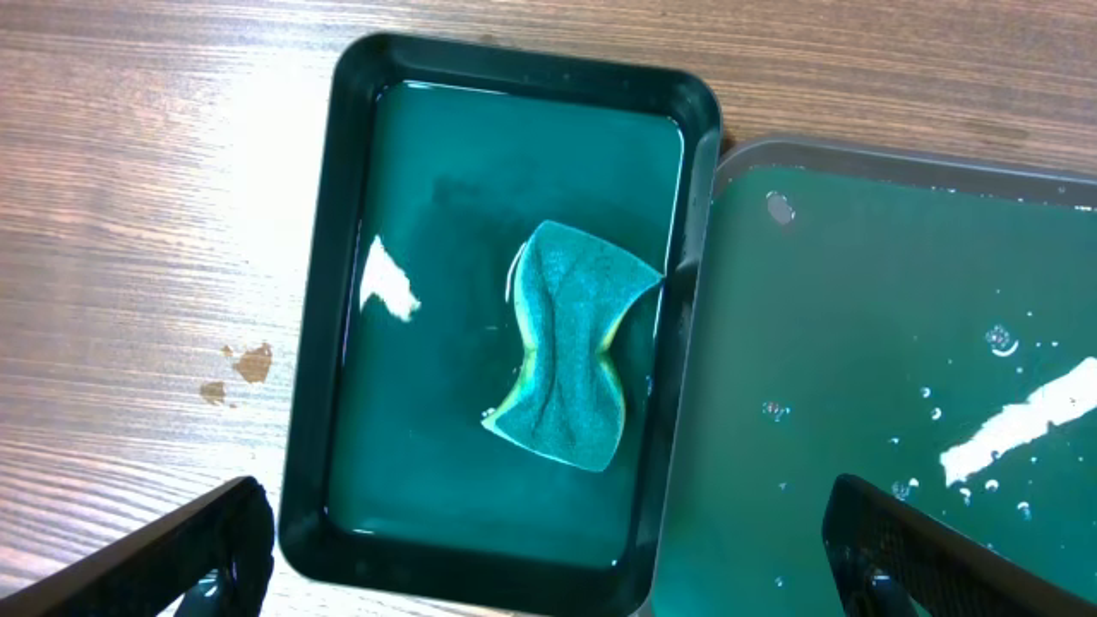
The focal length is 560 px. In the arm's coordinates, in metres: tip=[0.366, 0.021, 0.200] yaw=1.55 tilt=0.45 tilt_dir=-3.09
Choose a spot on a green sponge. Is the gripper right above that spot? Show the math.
Green sponge: at (580, 280)
Spot straight below the gripper: (560, 375)
Gap right in the image ≈ 0.010 m
Gap up in the image ≈ 0.047 m
Image right, in the arm's axes = (cos(yaw), sin(yaw)) = (cos(1.55), sin(1.55)) = (0.021, 1.000)
Image up, in the arm's axes = (-sin(yaw), cos(yaw)) = (-1.000, 0.021)
Move = gap right × image right + gap up × image up = 0.010 × (0.021, 1.000) + 0.047 × (-1.000, 0.021) = (-0.047, 0.011) m
Goal = tip + move = (0.366, 0.021) + (-0.047, 0.011) = (0.319, 0.032) m
Length of the move = √((-0.047)² + 0.011²) = 0.048 m
Lined up (within 0.02 m)? 0.048 ≥ 0.02, so no
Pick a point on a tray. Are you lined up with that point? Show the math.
Tray: at (492, 139)
Spot straight below the gripper: (560, 375)
Gap right in the image ≈ -0.038 m
Gap up in the image ≈ 0.124 m
Image right, in the arm's axes = (cos(yaw), sin(yaw)) = (cos(1.55), sin(1.55)) = (0.021, 1.000)
Image up, in the arm's axes = (-sin(yaw), cos(yaw)) = (-1.000, 0.021)
Move = gap right × image right + gap up × image up = -0.038 × (0.021, 1.000) + 0.124 × (-1.000, 0.021) = (-0.125, -0.035) m
Goal = tip + move = (0.366, 0.021) + (-0.125, -0.035) = (0.241, -0.014) m
Length of the move = √((-0.125)² + (-0.035)²) = 0.130 m
Lined up (within 0.02 m)? 0.130 ≥ 0.02, so no
